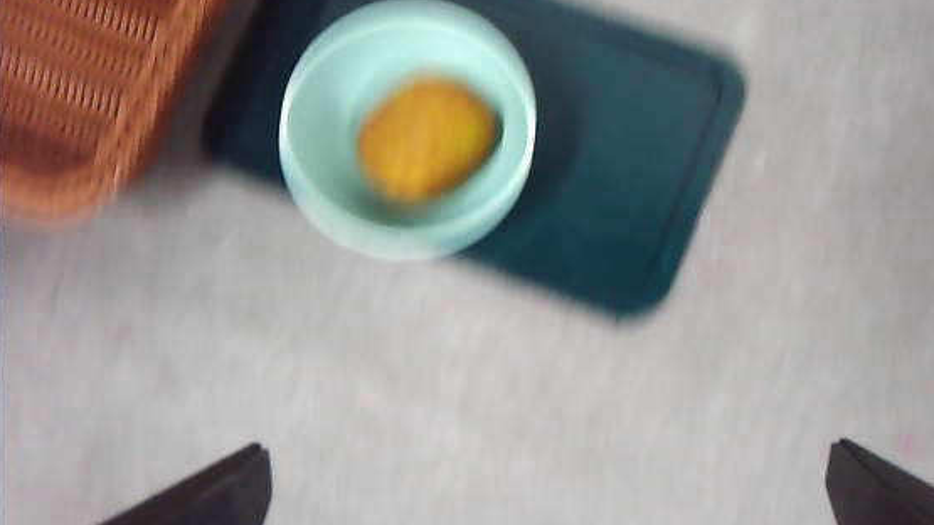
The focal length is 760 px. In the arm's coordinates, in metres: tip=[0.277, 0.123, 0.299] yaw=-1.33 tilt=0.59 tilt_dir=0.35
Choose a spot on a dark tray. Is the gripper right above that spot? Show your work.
Dark tray: at (638, 108)
Where the gripper would land: (584, 454)
Gap right in the image ≈ 0.029 m
Gap up in the image ≈ 0.185 m
Image right, in the arm's axes = (cos(yaw), sin(yaw)) = (cos(-1.33), sin(-1.33)) = (0.238, -0.971)
Image up, in the arm's axes = (-sin(yaw), cos(yaw)) = (0.971, 0.238)
Move = gap right × image right + gap up × image up = 0.029 × (0.238, -0.971) + 0.185 × (0.971, 0.238) = (0.187, 0.016) m
New position = tip + move = (0.277, 0.123) + (0.187, 0.016) = (0.464, 0.139) m
Length of the move = √(0.187² + 0.016²) = 0.188 m
Lined up (within 0.02 m)? 0.188 ≥ 0.02, so no
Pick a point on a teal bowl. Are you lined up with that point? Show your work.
Teal bowl: at (387, 42)
Where the gripper would land: (584, 454)
Gap right in the image ≈ -0.096 m
Gap up in the image ≈ 0.199 m
Image right, in the arm's axes = (cos(yaw), sin(yaw)) = (cos(-1.33), sin(-1.33)) = (0.238, -0.971)
Image up, in the arm's axes = (-sin(yaw), cos(yaw)) = (0.971, 0.238)
Move = gap right × image right + gap up × image up = -0.096 × (0.238, -0.971) + 0.199 × (0.971, 0.238) = (0.170, 0.141) m
New position = tip + move = (0.277, 0.123) + (0.170, 0.141) = (0.447, 0.264) m
Length of the move = √(0.170² + 0.141²) = 0.221 m
Lined up (within 0.02 m)? 0.221 ≥ 0.02, so no
